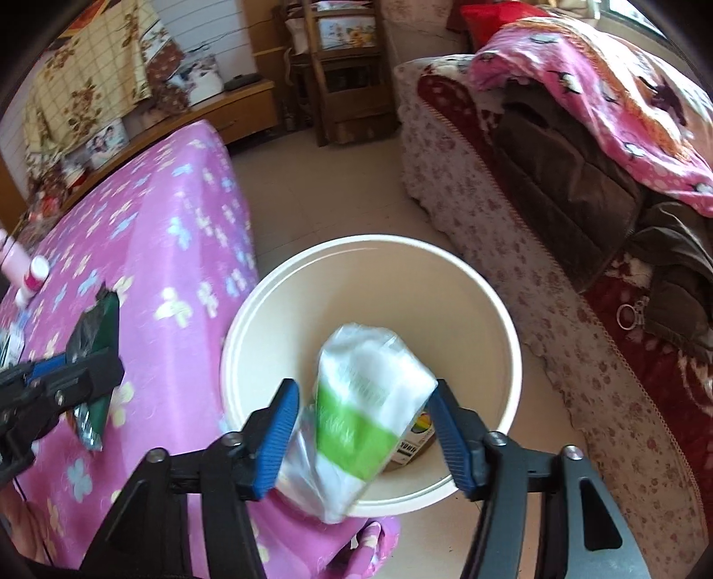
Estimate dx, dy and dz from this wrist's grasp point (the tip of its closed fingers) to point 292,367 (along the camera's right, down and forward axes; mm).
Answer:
(-93, 33, 234)

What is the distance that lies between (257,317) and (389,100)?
130.1 cm

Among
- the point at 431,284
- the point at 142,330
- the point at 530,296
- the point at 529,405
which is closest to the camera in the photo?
the point at 142,330

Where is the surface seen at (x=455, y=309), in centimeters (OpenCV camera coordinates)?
(10.5, -0.7, 28.7)

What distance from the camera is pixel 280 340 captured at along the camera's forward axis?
31.8 centimetres

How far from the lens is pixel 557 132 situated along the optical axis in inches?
9.70

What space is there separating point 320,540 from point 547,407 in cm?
56.3

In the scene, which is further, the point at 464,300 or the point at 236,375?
the point at 464,300

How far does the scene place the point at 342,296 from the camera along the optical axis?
341mm

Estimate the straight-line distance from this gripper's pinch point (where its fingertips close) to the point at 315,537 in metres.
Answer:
0.16

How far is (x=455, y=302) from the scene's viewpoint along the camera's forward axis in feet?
0.92

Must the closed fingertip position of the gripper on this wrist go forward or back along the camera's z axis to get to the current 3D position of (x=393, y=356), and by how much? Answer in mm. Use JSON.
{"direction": "back", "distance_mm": 22}

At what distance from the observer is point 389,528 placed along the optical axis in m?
0.30

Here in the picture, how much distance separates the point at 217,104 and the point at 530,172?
134.2 centimetres

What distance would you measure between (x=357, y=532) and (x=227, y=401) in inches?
9.50

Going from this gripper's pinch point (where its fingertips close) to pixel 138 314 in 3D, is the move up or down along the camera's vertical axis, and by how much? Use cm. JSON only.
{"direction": "up", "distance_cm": 3.8}

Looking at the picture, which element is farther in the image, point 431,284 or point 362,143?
point 362,143

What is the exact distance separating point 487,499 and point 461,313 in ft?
0.80

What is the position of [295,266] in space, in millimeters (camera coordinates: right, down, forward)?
(-67, -52, 280)

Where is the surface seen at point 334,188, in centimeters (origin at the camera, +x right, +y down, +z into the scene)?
(-9.3, -48.4, 95.6)

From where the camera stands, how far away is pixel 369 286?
33.1 centimetres

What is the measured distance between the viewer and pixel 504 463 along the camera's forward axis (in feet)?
0.20

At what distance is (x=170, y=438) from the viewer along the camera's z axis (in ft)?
0.38

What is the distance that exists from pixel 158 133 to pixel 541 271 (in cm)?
156.8

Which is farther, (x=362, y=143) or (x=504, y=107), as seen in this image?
(x=362, y=143)

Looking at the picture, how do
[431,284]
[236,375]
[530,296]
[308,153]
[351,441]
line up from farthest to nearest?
1. [308,153]
2. [530,296]
3. [431,284]
4. [236,375]
5. [351,441]

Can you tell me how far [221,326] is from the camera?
0.830 ft
